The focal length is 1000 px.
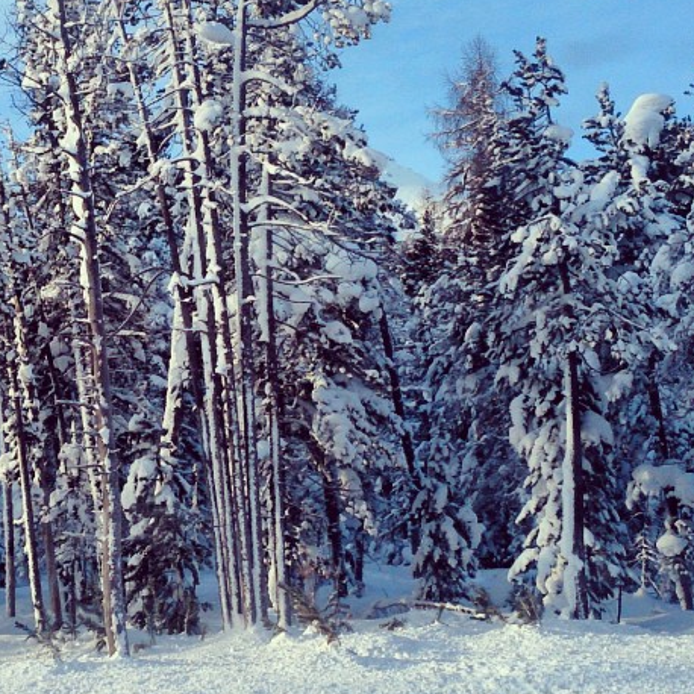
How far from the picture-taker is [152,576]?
22.5m

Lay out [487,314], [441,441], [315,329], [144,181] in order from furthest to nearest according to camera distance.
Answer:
[441,441] → [487,314] → [315,329] → [144,181]

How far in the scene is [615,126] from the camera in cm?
2991

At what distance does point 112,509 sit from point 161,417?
8.79m

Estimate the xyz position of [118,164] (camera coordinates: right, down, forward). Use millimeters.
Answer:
(-5040, -4026, 21817)

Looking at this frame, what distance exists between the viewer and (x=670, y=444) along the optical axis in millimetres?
28750

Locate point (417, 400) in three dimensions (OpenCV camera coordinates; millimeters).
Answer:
(2421, 1882, 34961)

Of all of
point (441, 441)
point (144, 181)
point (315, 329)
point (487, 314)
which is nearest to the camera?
point (144, 181)

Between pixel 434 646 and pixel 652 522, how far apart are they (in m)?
18.2

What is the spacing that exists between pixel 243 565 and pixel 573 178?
11938 millimetres

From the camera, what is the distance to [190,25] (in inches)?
772

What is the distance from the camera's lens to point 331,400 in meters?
21.2

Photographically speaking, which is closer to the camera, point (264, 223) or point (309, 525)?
point (264, 223)

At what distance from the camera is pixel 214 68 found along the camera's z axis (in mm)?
20302

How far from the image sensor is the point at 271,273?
717 inches

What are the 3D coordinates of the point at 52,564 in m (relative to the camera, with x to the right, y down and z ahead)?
(-7.31, 5.39, 24.20)

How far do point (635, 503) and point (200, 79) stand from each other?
54.4ft

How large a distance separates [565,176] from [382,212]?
627 centimetres

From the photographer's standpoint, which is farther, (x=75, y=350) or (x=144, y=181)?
(x=75, y=350)

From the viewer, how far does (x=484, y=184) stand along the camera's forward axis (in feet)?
82.4

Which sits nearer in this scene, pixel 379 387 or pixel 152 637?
pixel 152 637

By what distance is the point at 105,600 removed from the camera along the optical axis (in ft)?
49.8

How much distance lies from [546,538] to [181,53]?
14.3m
